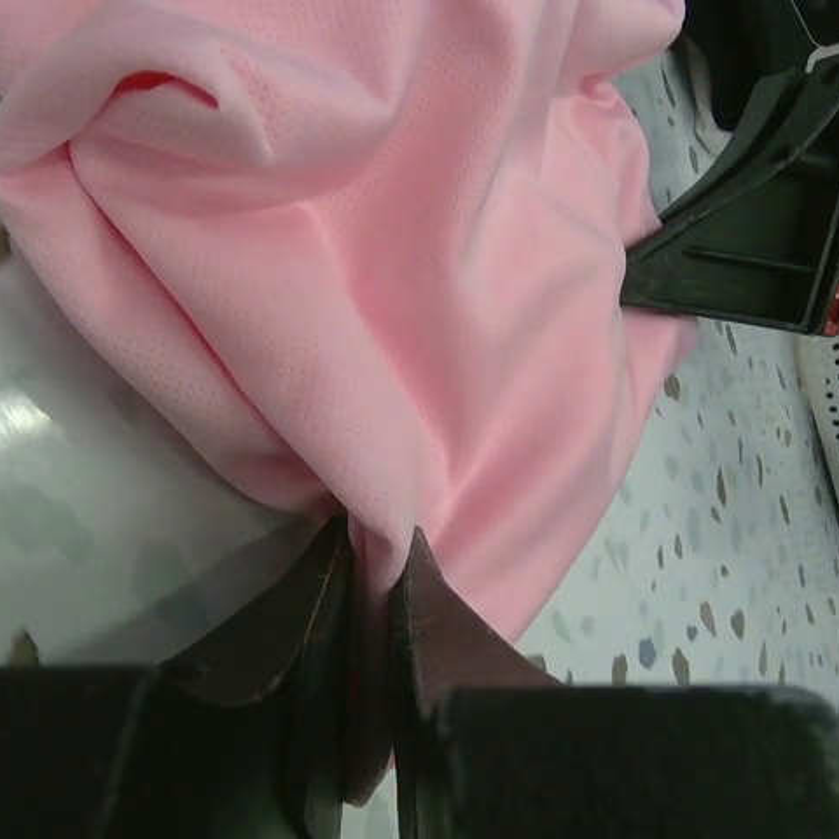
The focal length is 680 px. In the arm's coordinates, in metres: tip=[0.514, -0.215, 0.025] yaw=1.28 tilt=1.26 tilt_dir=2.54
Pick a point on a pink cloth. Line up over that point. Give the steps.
Pink cloth: at (338, 222)
Where the gripper would land: (332, 543)
Error right in the image ≈ -0.026 m
Error up in the image ≈ 0.058 m
Image right, in the arm's axes = (cos(yaw), sin(yaw)) = (cos(1.28), sin(1.28)) = (0.287, 0.958)
Image up, in the arm's axes = (-sin(yaw), cos(yaw)) = (-0.958, 0.287)
Move = error right · image right + error up · image up = -0.026 · (0.287, 0.958) + 0.058 · (-0.958, 0.287) = (-0.063, -0.008) m
Target = tip + move = (0.514, -0.215) + (-0.063, -0.008) = (0.451, -0.223) m
Distance to move = √((-0.063)² + (-0.008)²) = 0.064 m
Already lined up (within 0.02 m)? 0.064 ≥ 0.02, so no
